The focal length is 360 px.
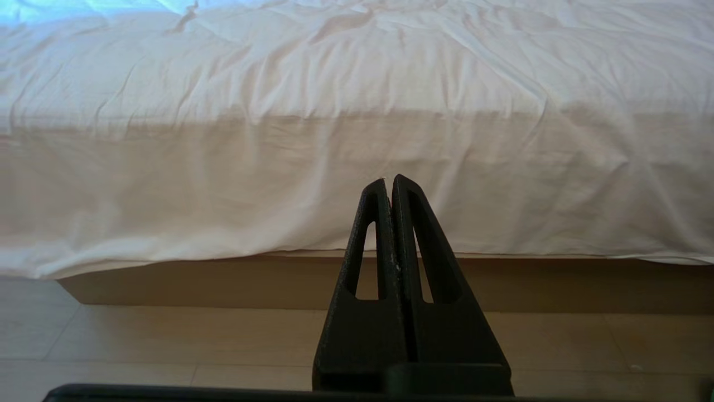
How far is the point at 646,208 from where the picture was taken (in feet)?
1.530

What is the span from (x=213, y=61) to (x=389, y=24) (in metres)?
0.257

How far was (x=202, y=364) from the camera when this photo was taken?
0.772 metres

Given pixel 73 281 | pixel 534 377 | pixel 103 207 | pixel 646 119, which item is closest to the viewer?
pixel 646 119

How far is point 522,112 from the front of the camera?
41.7 cm

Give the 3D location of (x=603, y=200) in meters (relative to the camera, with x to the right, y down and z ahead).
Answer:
(0.314, -0.008, 0.464)

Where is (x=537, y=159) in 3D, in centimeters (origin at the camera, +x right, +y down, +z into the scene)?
(21.6, -5.7, 43.9)

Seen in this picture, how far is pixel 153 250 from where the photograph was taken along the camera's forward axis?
21.91 inches

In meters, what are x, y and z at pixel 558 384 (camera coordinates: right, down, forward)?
(0.402, 0.359, 0.732)

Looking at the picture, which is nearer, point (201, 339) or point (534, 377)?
point (534, 377)

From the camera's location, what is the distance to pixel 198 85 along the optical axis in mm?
443

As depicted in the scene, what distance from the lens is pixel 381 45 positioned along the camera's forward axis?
473 mm

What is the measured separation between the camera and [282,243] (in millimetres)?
521

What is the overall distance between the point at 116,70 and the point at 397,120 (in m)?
0.367

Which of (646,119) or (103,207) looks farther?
(103,207)

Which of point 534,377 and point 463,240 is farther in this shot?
point 534,377

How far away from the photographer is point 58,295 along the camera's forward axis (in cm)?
89.8

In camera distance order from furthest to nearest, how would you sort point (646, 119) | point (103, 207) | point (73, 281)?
point (73, 281) > point (103, 207) > point (646, 119)

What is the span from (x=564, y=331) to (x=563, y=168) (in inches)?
20.63

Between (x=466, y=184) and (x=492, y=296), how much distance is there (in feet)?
1.400

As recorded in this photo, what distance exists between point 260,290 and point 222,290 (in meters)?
0.088

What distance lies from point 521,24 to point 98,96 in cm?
58.5

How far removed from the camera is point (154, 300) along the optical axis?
856mm
